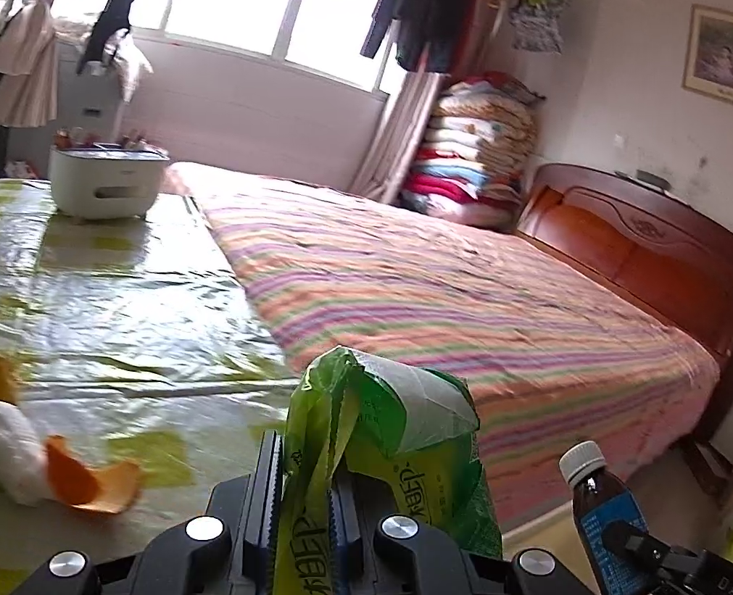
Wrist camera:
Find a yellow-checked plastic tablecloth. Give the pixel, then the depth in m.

(98,301), 0.420 meters

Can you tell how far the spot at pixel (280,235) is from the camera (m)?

0.869 meters.

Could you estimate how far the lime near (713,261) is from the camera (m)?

I don't see the lime anywhere in the frame.

